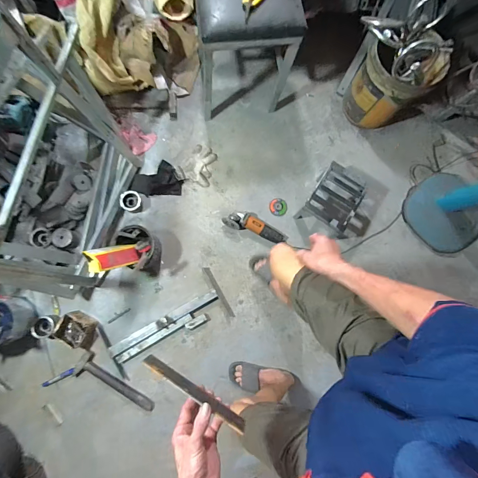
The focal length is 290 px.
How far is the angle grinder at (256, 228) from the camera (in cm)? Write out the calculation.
Edge pixels: (223, 218), (286, 241)
True span ≈ 30.7 cm
Apparent span = √((286 - 223)² + (241 - 218)²) = 67 px
Distance = focal length × true span / apparent span = 290 × 30.7 / 67 = 132.9 cm
